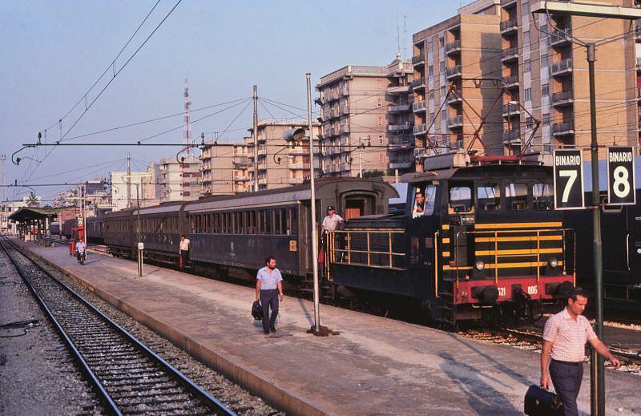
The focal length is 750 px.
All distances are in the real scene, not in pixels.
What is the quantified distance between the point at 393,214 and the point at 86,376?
7.93 meters

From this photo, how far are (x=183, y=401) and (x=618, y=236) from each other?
12.1 meters

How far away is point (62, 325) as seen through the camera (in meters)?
21.0

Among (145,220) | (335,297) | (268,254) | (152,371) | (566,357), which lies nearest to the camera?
(566,357)

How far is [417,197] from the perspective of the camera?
53.1ft

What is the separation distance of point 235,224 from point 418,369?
18.2 meters

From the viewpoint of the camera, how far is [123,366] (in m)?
14.5

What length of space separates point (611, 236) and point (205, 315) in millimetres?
10491

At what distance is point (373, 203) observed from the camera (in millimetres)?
22953

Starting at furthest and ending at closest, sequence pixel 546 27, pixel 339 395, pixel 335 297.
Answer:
pixel 546 27, pixel 335 297, pixel 339 395

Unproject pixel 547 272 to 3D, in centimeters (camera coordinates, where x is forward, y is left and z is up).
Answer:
(1573, -474, -135)

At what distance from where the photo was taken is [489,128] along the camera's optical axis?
68.8m

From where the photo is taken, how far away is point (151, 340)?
17.7 m

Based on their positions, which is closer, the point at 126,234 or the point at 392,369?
the point at 392,369

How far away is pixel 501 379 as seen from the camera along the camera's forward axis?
10961 millimetres

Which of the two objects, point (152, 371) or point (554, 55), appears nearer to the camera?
point (152, 371)

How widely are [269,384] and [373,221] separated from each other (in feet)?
26.9

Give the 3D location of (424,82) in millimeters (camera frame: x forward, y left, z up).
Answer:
(76875, -10573, 12818)

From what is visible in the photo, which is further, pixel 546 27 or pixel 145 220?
pixel 546 27

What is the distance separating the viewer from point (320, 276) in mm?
21641

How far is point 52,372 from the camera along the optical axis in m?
14.0

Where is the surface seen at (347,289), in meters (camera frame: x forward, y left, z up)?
(20.45, -0.73, -2.22)

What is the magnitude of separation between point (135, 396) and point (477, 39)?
62.9 m
